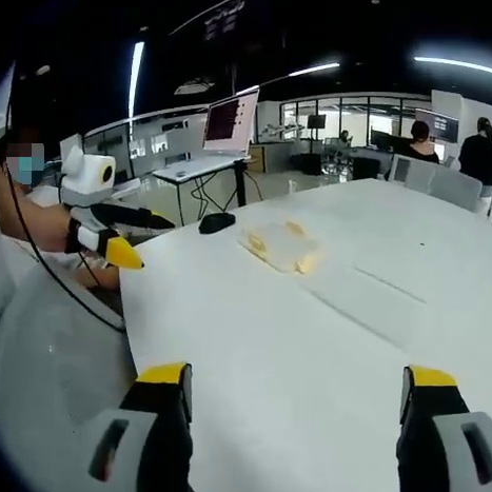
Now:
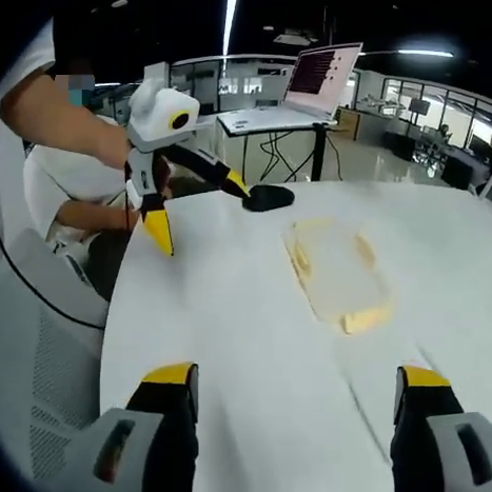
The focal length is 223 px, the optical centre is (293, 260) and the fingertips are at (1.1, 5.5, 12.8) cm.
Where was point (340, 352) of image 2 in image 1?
[302, 283]
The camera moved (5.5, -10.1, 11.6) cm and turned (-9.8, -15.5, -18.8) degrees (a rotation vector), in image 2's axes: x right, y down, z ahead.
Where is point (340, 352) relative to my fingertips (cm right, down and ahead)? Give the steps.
In image 1: (302, 283)
Lens distortion: too large to triangulate
Estimated depth ≈ 21.9 cm
Right of the camera ≈ 5.0 cm
Down from the camera ≈ 9.8 cm
Offset = (right, down, depth) - fingertips = (5.0, 9.8, 21.9) - (1.1, 5.5, 12.8) = (3.9, 4.3, 9.1) cm
Between the fingers? no
